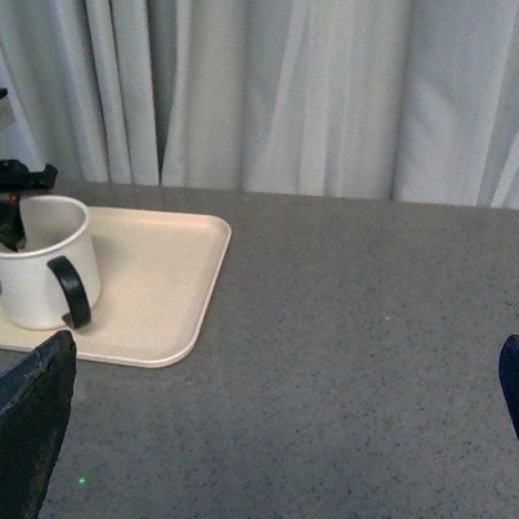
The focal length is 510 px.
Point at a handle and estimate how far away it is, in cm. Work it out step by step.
Pixel: (79, 317)
Edge pixels: (60, 256), (79, 326)
Span in the image = sqrt((79 - 60)^2 + (326 - 256)^2) = 73 px
Physical span: about 6.0 cm
Depth = focal length * physical span / span in the image = 510 * 6.0 / 73 = 41.9 cm
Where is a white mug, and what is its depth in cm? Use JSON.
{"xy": [47, 282], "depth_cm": 40.0}
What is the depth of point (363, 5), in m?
0.520
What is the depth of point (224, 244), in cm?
54.1
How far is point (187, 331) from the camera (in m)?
0.436
